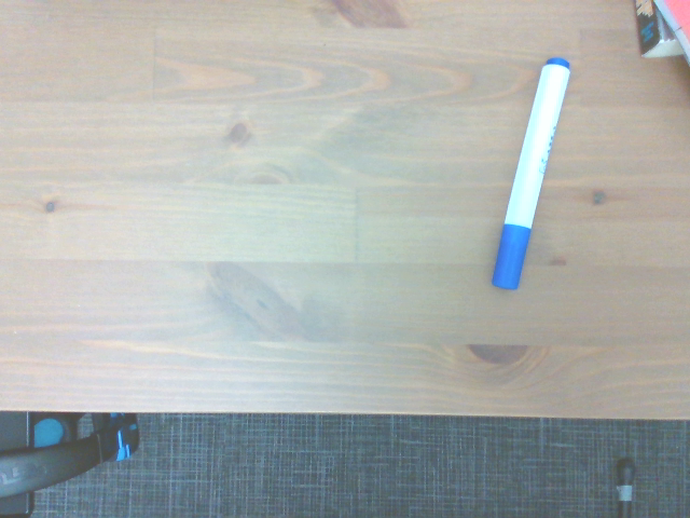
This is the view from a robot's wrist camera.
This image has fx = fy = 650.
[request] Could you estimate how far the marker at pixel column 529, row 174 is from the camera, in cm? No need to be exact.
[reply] 37 centimeters
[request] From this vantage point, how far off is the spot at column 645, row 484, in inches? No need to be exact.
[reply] 39 inches
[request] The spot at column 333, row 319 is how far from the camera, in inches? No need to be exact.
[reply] 14 inches
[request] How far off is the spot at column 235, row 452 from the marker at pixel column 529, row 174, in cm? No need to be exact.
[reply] 75 centimeters
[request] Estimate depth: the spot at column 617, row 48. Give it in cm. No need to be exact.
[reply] 39 centimeters
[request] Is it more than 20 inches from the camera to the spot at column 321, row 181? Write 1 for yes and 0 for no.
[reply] 0
